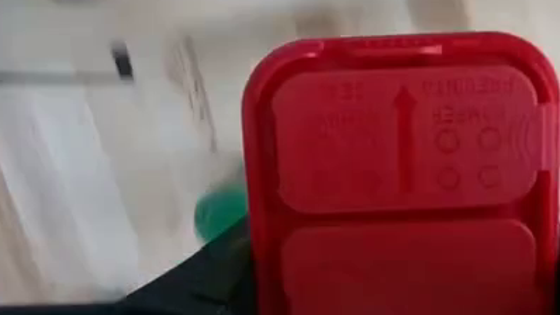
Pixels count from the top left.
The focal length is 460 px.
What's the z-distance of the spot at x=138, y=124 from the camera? approximately 37.9 centimeters
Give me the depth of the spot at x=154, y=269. approximately 39.8 centimeters
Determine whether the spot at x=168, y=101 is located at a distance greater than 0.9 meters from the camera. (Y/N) N
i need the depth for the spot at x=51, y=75 approximately 38.4 centimeters
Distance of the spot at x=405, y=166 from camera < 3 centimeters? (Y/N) N
